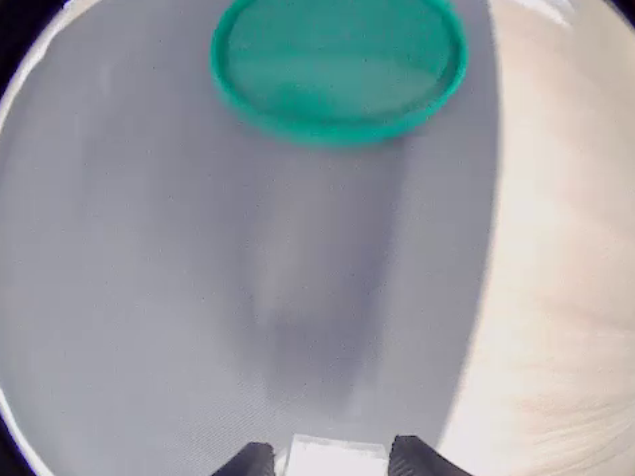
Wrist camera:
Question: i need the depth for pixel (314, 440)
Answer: 10.6 cm

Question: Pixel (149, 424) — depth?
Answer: 11.0 cm

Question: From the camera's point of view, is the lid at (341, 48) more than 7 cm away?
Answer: yes

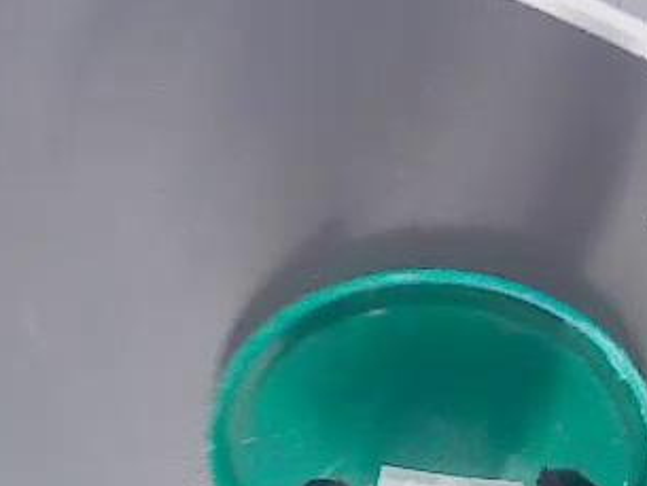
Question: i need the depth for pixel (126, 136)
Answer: 11.0 cm

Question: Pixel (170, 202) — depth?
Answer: 10.9 cm

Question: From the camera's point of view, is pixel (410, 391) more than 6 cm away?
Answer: yes

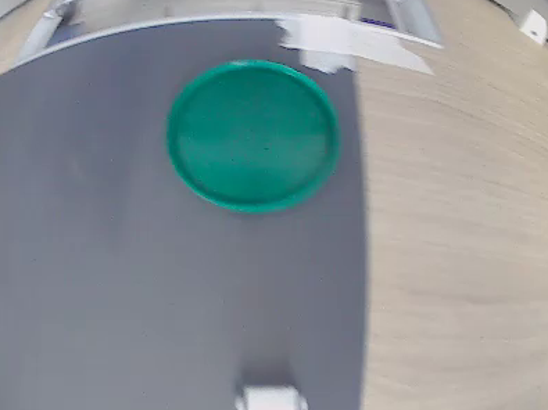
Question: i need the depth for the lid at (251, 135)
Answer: 19.6 cm

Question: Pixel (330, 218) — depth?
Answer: 18.8 cm

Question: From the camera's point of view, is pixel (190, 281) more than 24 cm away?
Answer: no

